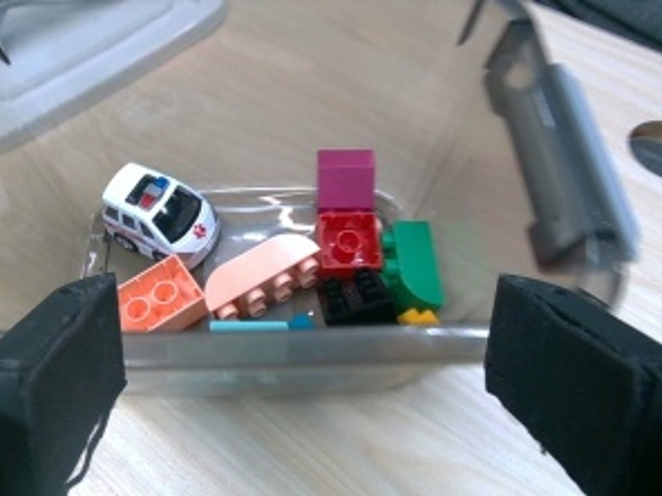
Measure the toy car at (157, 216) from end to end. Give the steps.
Physical size ≈ 6.7 cm
Opposite edges: (105, 190), (215, 245)
Size in the image = √((215 − 105)² + (245 − 190)²) = 123 px
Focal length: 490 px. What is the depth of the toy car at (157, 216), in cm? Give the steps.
Distance from the camera = focal length × physical size ÷ size in the image = 490 × 6.7 ÷ 123 = 26.7 cm
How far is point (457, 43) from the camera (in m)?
0.21
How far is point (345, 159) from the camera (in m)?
0.27
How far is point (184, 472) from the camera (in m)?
0.24
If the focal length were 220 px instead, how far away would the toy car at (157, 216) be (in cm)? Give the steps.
Distance from the camera = focal length × physical size ÷ size in the image = 220 × 6.7 ÷ 123 = 12.0 cm
